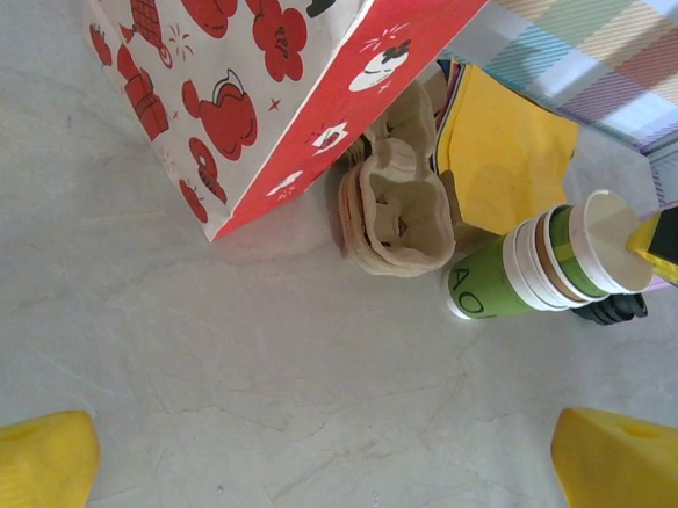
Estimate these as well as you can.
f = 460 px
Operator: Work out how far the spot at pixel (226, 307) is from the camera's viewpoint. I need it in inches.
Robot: around 14.6 in
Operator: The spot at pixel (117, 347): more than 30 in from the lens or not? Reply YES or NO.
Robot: NO
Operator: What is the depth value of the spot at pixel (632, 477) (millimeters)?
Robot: around 73 mm
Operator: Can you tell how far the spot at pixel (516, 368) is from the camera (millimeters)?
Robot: around 515 mm
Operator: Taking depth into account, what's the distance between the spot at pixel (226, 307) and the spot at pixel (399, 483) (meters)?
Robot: around 0.218 m
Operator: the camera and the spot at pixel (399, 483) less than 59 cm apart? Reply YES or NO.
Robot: YES
